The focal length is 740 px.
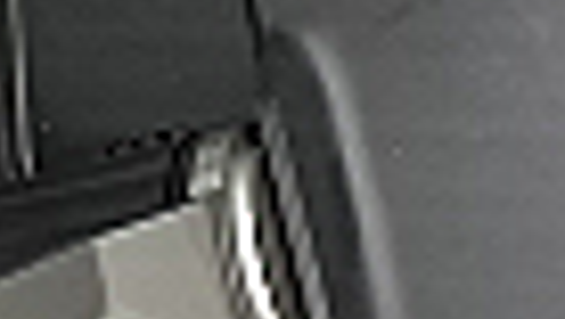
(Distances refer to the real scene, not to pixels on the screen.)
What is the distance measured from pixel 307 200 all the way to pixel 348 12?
0.346ft

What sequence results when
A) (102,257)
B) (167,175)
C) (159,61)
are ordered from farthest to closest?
(159,61) → (167,175) → (102,257)

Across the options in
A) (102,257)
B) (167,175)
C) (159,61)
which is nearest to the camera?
(102,257)

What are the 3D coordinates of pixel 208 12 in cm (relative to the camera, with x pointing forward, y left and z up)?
(46.8, 4.8, 9.5)

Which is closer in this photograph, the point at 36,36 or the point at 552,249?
the point at 552,249

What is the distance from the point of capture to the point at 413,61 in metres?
0.39

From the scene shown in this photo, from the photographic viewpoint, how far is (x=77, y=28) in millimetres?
501

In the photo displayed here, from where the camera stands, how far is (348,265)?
1.257 feet

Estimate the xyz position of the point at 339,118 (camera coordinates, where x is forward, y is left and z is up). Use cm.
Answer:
(39.9, -3.0, 2.2)

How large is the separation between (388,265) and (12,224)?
19.7cm

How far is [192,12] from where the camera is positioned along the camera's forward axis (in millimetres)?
472

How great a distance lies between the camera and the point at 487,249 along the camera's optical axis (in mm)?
375

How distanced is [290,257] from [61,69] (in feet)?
0.78

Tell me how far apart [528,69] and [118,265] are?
0.744 feet

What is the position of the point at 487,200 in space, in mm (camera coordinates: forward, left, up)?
(376, -99, -19)

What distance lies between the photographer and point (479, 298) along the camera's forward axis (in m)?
0.38

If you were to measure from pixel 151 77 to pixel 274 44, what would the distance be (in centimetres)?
11.2

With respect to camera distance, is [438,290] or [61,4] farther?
[61,4]

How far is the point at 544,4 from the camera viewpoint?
37.5 centimetres

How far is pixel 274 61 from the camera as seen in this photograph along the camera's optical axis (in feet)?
1.32

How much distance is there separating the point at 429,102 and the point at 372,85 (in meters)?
0.03

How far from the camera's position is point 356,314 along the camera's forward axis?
0.38 m

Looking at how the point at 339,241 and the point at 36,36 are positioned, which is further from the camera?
the point at 36,36
